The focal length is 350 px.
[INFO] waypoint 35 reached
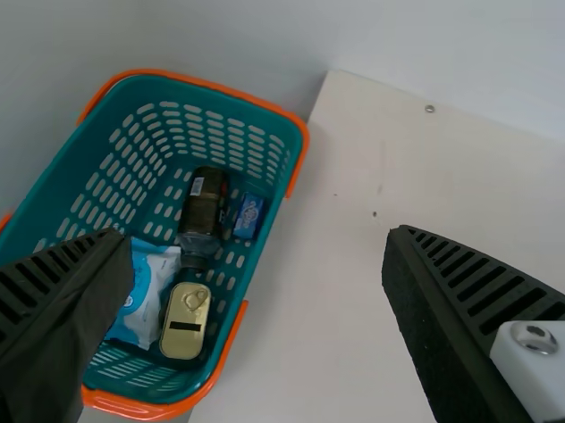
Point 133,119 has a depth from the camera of 0.486 metres.
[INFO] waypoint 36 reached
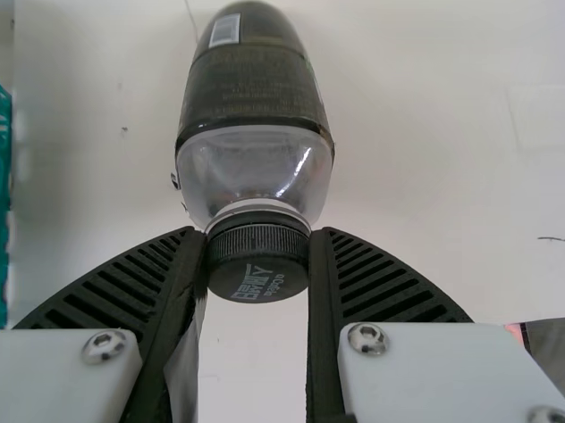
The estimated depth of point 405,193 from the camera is 0.250 metres.
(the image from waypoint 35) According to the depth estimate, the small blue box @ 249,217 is 0.568 metres from the camera.
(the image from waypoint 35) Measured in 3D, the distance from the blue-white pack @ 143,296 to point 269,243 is 0.195 metres.
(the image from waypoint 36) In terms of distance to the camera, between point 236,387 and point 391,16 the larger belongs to point 391,16.
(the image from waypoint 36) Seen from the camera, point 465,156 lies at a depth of 0.261 metres.
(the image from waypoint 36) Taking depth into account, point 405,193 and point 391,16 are 0.144 metres apart.
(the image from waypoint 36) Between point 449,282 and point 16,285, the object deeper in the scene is point 449,282.
